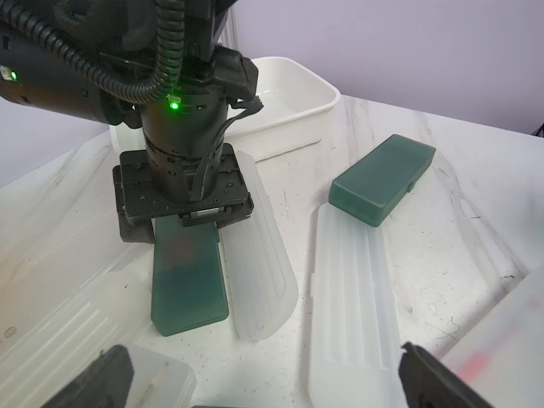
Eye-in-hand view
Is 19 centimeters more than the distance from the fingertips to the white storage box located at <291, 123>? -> No
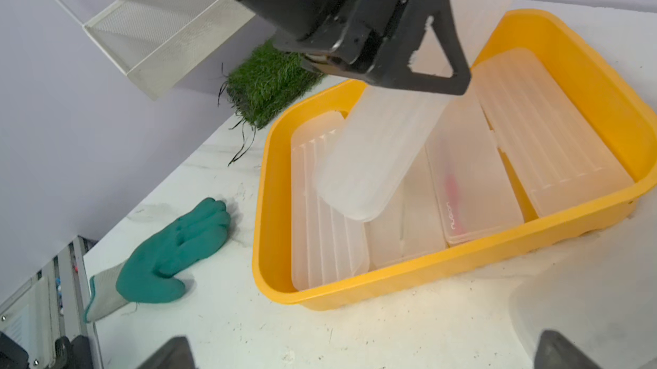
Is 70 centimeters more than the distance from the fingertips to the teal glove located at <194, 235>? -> Yes
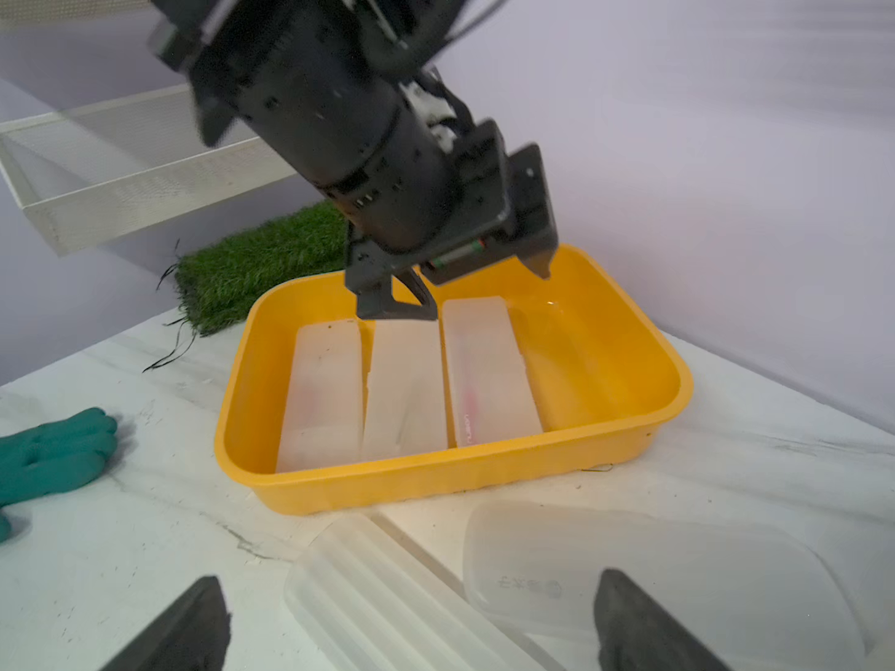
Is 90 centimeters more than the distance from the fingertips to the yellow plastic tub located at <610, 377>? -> Yes
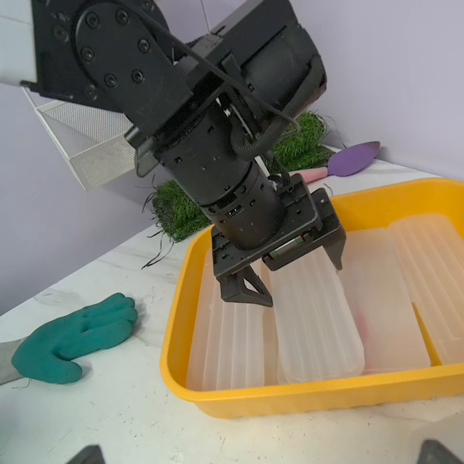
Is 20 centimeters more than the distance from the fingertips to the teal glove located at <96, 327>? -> No
